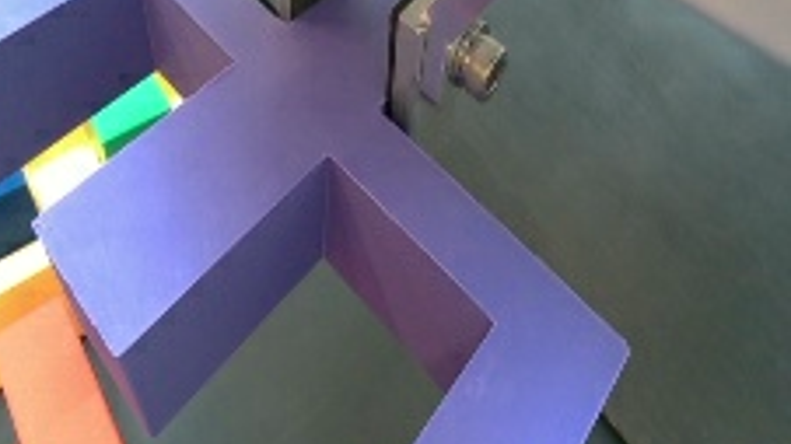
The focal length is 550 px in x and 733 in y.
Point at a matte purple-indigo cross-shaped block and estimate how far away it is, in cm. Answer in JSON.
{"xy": [281, 155], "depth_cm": 11.8}
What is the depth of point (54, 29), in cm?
14.0
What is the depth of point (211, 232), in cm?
10.8
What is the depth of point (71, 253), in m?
0.10
